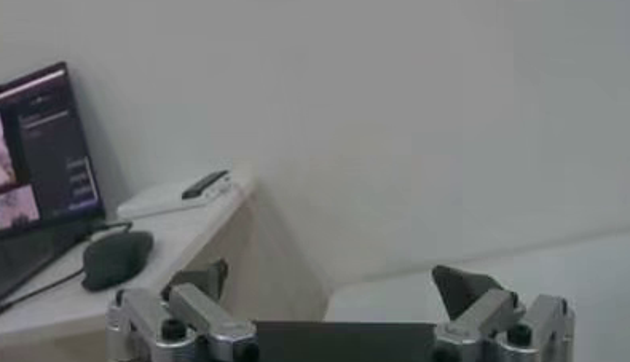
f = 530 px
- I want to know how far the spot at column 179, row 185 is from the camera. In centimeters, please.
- Roughly 79.0 cm.
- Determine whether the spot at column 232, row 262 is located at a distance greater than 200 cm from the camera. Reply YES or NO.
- NO
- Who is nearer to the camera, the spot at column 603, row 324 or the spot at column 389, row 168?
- Looks like the spot at column 603, row 324.
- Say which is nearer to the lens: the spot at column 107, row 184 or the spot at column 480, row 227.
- That would be the spot at column 480, row 227.
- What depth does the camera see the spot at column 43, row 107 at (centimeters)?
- Close to 82.3 cm.
